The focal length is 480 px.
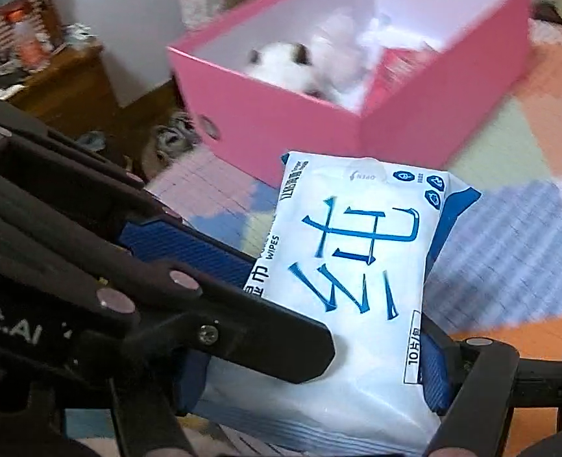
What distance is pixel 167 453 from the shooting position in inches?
2.33

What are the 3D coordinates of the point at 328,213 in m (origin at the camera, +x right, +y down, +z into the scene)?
(0.016, -0.005, 0.157)

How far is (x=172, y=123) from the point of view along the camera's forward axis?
1.634m

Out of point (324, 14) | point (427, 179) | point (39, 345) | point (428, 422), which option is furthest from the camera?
point (324, 14)

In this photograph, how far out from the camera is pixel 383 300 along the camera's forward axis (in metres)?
0.135

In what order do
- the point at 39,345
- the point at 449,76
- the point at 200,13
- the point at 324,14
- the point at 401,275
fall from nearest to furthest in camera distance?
the point at 39,345 → the point at 401,275 → the point at 449,76 → the point at 324,14 → the point at 200,13

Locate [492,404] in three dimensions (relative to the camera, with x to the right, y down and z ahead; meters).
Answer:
(0.035, 0.030, 0.072)

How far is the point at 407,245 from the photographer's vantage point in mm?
145

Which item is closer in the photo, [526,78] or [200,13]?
[526,78]

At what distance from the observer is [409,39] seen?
1.724 feet

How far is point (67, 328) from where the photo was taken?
0.073 metres

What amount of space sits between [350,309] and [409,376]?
26 mm

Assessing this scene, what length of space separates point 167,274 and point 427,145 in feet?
0.914

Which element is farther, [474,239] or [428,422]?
[474,239]

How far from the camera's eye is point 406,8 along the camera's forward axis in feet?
1.677

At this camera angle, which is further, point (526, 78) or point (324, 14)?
point (324, 14)

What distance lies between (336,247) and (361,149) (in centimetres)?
14.4

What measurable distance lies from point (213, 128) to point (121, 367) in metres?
0.344

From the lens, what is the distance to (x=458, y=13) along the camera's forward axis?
46.3 cm

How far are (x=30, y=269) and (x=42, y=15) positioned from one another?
1.396 meters

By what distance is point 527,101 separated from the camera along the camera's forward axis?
421 mm

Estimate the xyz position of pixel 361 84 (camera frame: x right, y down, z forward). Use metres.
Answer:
(0.081, -0.147, 0.477)

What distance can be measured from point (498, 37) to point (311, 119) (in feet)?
0.650
